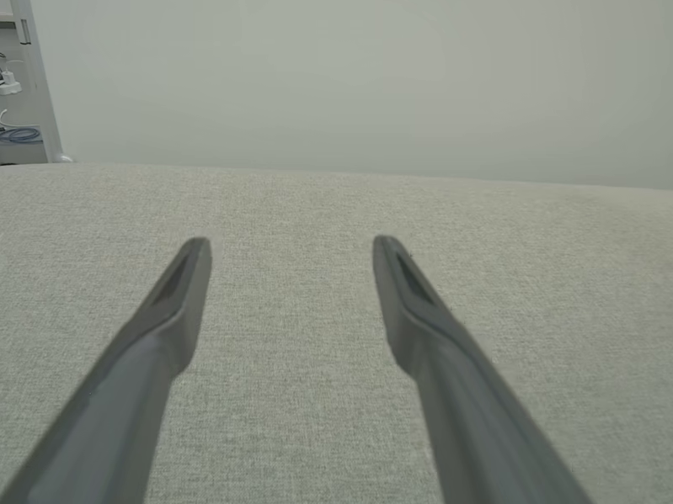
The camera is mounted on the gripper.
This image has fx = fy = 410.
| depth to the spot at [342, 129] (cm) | 66.7 |
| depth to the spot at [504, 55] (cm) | 62.6 |
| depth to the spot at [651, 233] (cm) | 43.6 |
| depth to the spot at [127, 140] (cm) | 62.7 |
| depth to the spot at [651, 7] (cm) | 61.1 |
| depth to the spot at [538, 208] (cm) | 44.5 |
